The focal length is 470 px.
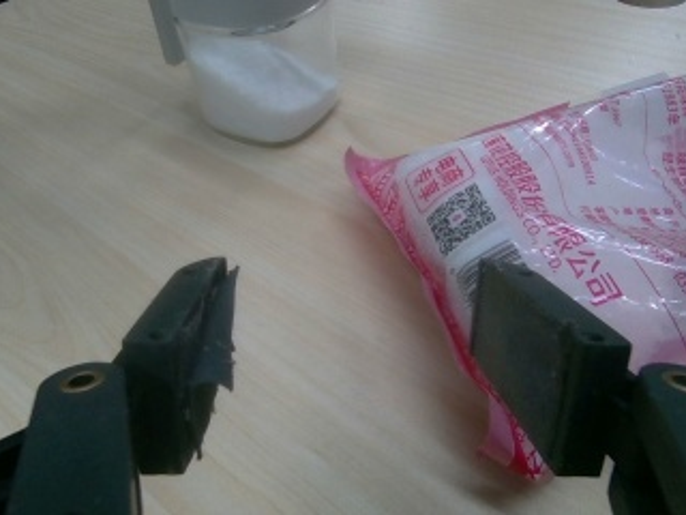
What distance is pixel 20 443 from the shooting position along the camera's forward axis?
0.059 meters

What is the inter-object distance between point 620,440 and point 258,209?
189 mm

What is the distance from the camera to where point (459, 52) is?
1.080ft

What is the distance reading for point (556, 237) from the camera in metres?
0.138

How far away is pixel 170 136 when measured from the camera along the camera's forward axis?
28.1 centimetres

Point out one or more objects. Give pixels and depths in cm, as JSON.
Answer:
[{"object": "bag", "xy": [603, 202], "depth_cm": 15.6}]

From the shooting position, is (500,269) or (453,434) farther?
(453,434)

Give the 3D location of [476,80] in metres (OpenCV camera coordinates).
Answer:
(0.084, -0.113, 0.303)

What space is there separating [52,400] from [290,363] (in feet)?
0.390

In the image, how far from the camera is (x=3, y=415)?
0.163 metres

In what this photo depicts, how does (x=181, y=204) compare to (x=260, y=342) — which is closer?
(x=260, y=342)

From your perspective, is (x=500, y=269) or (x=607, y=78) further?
(x=607, y=78)

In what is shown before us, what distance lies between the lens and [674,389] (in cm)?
6.5

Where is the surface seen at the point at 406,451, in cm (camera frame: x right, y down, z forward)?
(2.0, 6.3, 15.2)

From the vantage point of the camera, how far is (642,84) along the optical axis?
0.600 feet

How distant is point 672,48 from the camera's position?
1.045 ft

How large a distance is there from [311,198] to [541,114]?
10.8 centimetres

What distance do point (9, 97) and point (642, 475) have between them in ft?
1.373
